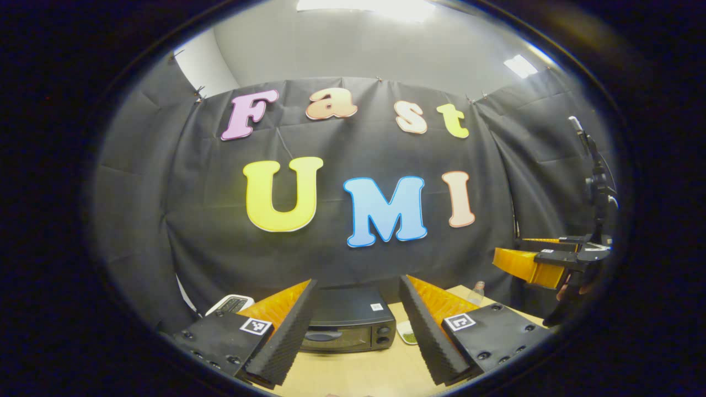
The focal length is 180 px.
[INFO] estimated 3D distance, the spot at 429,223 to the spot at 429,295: 743 mm
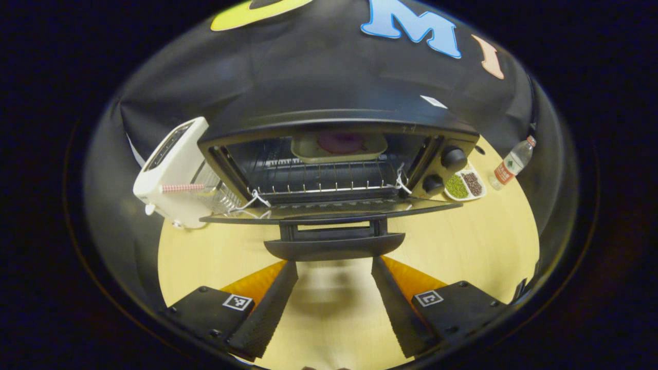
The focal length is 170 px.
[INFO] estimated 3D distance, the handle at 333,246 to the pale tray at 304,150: 200 mm
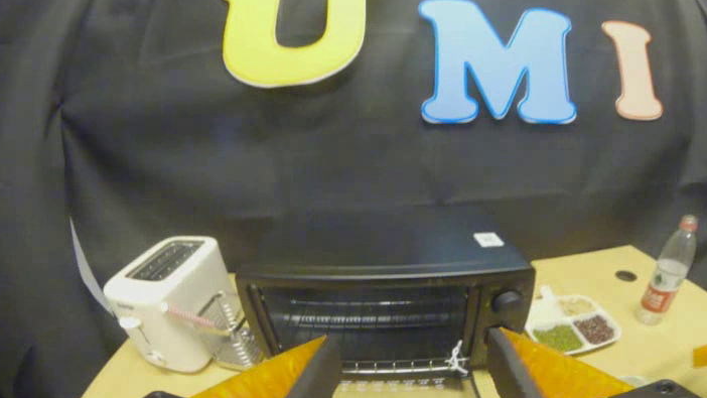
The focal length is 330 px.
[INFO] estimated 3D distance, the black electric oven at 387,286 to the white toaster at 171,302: 300 mm
